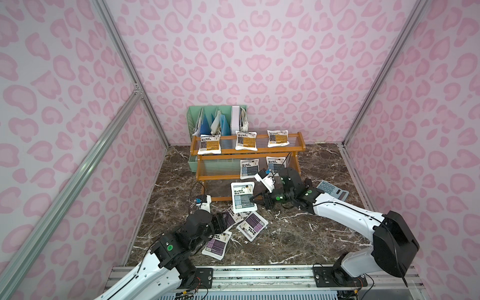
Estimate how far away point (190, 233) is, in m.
0.53
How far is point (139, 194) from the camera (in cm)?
98.7
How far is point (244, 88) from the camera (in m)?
0.99
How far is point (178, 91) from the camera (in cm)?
99.5
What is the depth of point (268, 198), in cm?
68.8
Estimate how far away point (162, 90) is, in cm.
98.5
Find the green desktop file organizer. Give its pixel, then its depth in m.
(223, 120), 0.991 m
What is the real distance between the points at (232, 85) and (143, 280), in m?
0.88
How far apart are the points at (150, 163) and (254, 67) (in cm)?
79.3
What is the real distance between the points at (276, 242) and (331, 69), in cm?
86.5
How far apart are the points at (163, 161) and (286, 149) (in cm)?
78.0
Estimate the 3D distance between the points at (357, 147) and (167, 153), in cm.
120.0
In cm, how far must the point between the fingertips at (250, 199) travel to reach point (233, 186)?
8.5
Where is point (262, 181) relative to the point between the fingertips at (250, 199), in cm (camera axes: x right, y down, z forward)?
4.5, -8.0, -5.1
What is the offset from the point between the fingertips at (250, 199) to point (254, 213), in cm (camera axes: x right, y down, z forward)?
2.6, 10.3, 15.1
